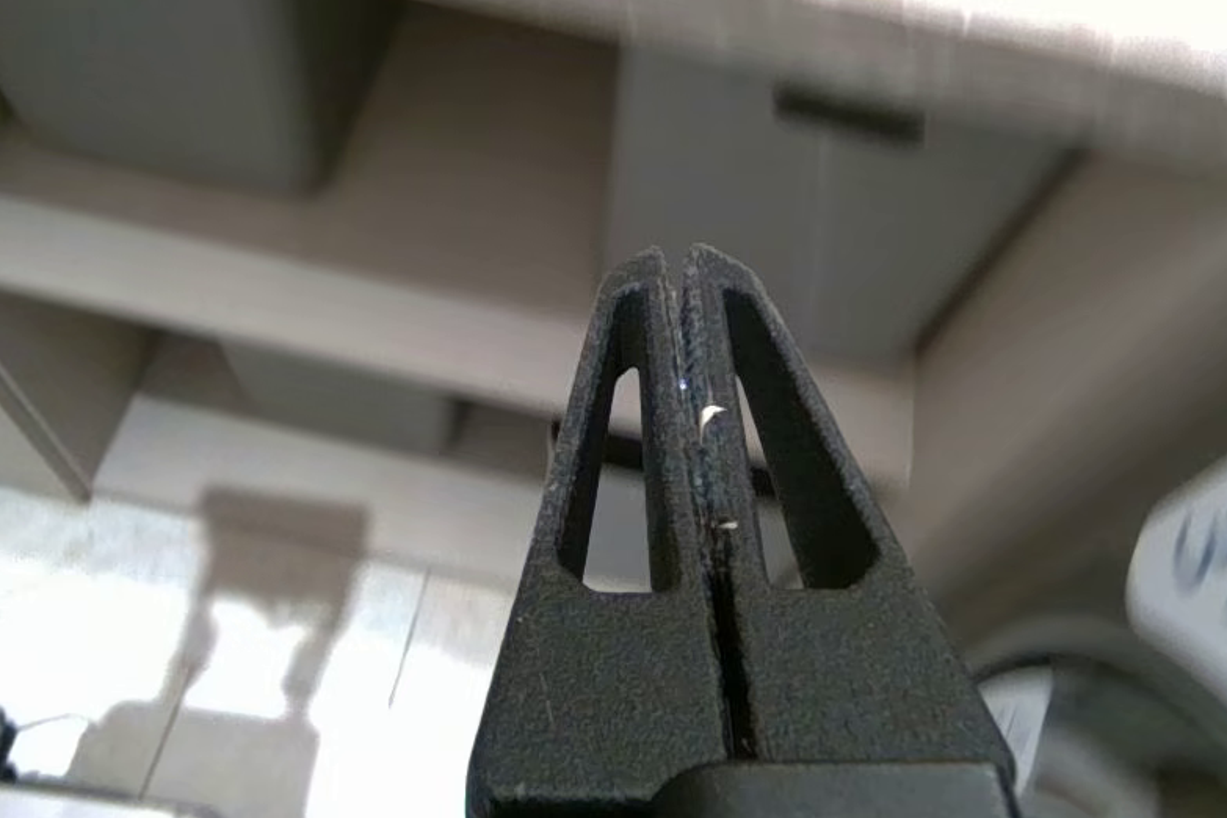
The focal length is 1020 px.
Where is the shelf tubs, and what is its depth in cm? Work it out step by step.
Position in the image: (823, 202)
Edge pixels: (611, 175), (981, 258)
Size in the image = √((981 - 611)² + (258 - 175)²) = 379 px
Actual size ≈ 22.4 cm
Depth = focal length × actual size / size in the image = 1020 × 22.4 / 379 = 60.3 cm
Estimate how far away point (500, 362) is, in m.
0.720
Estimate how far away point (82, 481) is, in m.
1.044
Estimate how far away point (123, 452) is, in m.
1.082
